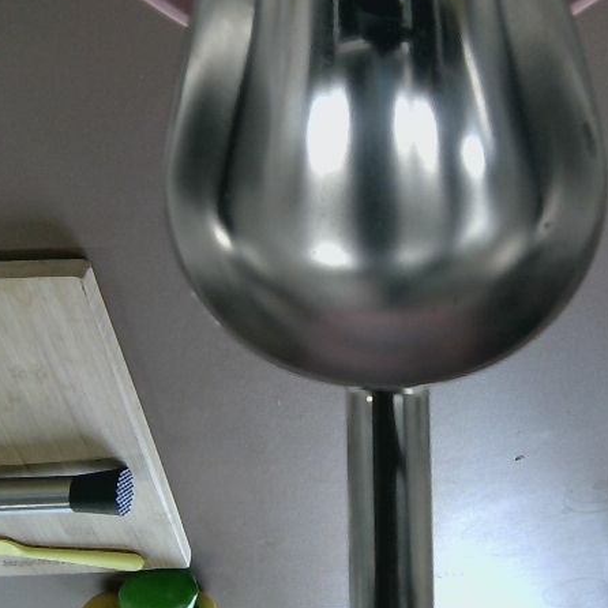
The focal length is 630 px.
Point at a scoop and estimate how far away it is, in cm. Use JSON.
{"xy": [389, 158], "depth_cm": 10.0}
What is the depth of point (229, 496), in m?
0.502
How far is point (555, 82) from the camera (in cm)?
10.9
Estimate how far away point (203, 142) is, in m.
0.113
